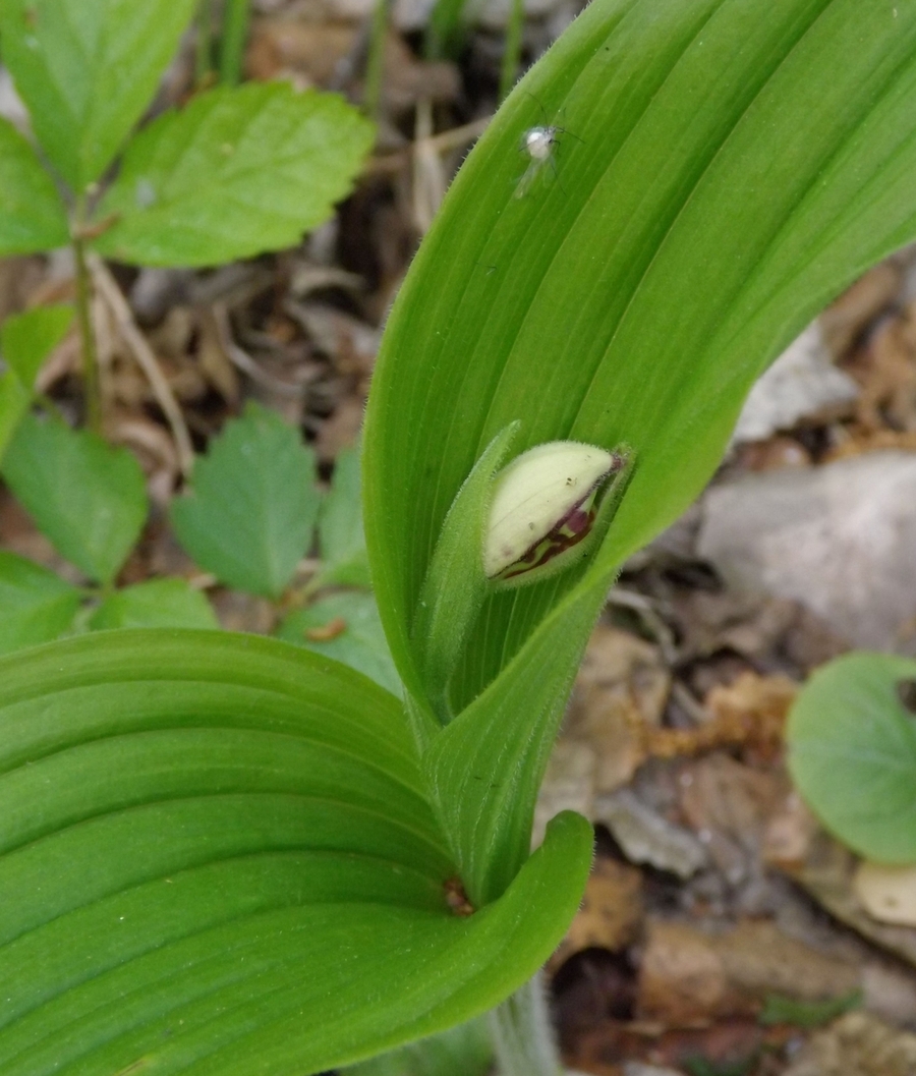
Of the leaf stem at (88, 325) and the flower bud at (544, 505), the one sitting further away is the leaf stem.
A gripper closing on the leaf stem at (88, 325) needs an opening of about 0.2 cm.
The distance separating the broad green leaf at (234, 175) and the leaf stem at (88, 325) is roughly 3.6 cm.
